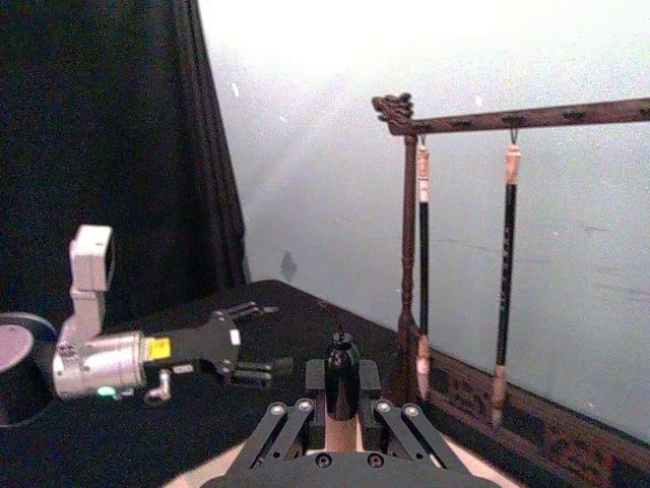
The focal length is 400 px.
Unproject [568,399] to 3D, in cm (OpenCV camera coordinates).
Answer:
(29.6, 18.6, 47.8)

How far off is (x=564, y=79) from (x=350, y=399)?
414 mm

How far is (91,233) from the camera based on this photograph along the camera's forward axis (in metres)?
0.323

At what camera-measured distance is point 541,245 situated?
45.9 cm

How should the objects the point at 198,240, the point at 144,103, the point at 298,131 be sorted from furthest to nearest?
the point at 198,240
the point at 144,103
the point at 298,131

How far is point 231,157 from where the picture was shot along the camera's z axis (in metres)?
1.014

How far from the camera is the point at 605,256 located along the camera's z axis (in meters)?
0.410

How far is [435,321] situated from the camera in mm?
617

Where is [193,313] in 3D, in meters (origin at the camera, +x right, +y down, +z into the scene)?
(-0.276, 0.148, 0.854)

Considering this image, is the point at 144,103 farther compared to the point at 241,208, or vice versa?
the point at 241,208

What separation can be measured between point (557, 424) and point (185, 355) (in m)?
0.342

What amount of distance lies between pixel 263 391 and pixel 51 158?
26.03 inches

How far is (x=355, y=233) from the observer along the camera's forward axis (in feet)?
2.339

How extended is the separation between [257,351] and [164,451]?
0.237 metres

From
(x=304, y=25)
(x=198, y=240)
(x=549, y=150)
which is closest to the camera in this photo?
(x=549, y=150)

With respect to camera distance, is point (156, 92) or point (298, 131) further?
point (156, 92)

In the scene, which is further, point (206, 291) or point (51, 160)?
point (206, 291)

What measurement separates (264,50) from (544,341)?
707 mm

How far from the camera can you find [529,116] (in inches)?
11.13

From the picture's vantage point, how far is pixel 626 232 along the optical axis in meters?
0.390

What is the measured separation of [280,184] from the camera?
2.847ft

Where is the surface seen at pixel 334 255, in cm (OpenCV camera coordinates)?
(2.3, 2.2, 77.8)

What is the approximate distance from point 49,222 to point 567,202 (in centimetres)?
92.1
